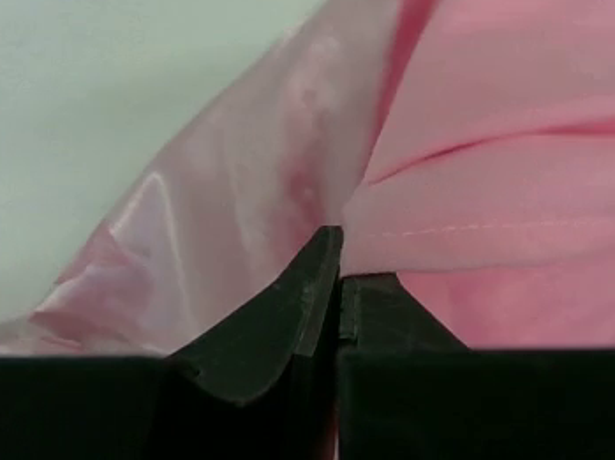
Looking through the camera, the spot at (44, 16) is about 337 mm away.
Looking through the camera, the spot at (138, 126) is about 327 mm away.
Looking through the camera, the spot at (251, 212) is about 294 mm away.
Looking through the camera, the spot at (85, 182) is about 345 mm away.
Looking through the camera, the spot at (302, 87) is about 284 mm away.
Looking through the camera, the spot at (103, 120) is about 335 mm away.
